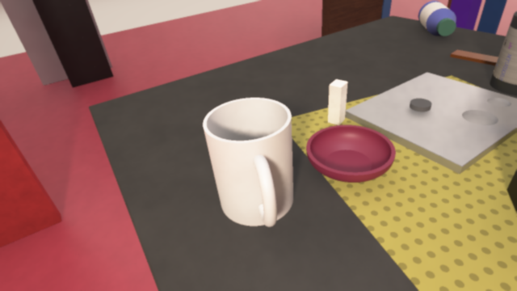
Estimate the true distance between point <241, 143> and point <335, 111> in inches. 7.9
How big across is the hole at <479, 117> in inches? 1.4
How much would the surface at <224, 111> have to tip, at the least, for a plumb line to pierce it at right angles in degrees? 89
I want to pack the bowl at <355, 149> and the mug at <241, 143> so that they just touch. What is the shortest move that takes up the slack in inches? 1.0
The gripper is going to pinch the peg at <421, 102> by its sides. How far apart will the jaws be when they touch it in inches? 1.0
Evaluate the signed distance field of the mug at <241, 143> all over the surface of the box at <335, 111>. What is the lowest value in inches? 4.8
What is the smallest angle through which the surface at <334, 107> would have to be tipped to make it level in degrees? 90
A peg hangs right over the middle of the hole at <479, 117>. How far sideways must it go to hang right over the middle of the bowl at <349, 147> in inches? 6.9
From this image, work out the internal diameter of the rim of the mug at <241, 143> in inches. 2.6
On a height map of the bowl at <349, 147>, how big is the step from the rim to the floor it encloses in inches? 0.8
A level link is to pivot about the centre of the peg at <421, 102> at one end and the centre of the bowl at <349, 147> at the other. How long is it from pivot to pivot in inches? 5.7
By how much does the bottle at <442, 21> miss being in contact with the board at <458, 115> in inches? 7.2
